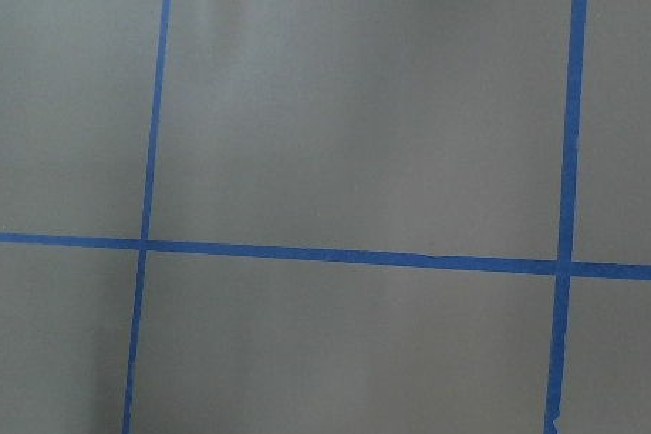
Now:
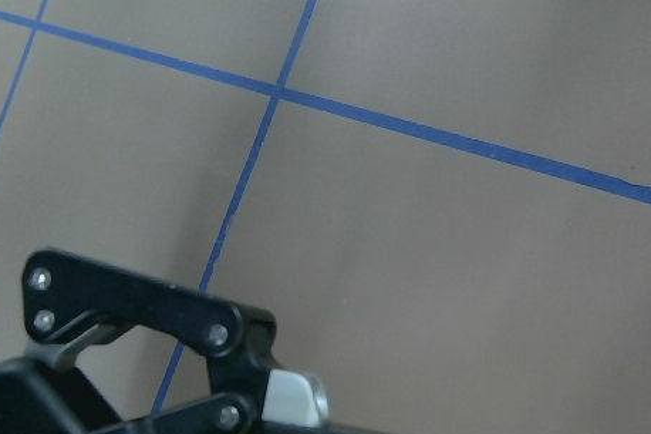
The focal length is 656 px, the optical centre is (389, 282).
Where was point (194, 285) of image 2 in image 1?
[115, 432]
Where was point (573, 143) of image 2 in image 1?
[384, 234]
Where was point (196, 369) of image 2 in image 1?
out of view
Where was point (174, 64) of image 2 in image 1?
[49, 241]
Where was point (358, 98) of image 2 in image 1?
[211, 236]
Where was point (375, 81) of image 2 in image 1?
[220, 218]
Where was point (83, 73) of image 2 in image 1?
out of view
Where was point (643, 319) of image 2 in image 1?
[472, 362]
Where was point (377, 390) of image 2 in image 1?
out of view
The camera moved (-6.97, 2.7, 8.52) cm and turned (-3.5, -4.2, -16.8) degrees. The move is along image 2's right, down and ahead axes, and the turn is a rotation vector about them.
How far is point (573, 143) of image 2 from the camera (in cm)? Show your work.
In image 1: (384, 234)
Lens distortion: small
Corrected for the turn = (384, 234) rotated by (3.5, 4.2, 16.8) degrees = (452, 201)
Shift in x = 452 − 573 = -121 px
Pixels from centre = 452 − 389 = 63 px
Depth = (focal length × move right − pixels from centre × move ahead) ÷ shift = (656 × (-6.97) − 63 × 8.52) ÷ (-121) = (-4572.32 − 536.76) ÷ (-121) = -5109.08 ÷ (-121) = 42.2 cm
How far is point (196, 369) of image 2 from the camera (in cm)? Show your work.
In image 1: out of view, so can't triangulate
Estimated depth ≈ 55.7 cm
